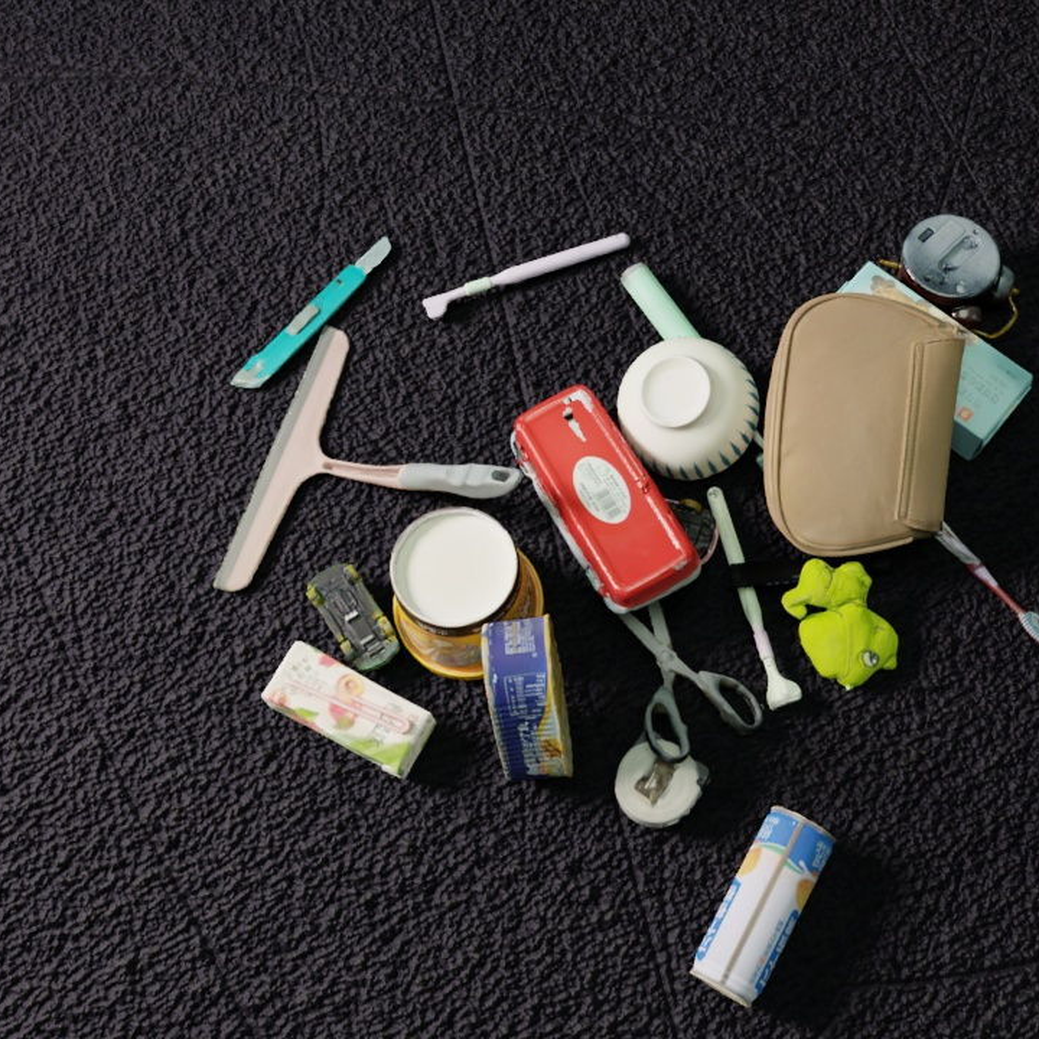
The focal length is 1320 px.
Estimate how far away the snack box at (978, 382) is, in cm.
110.6
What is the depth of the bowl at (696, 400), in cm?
106.7
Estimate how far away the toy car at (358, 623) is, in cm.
103.7
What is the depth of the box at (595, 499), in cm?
104.5
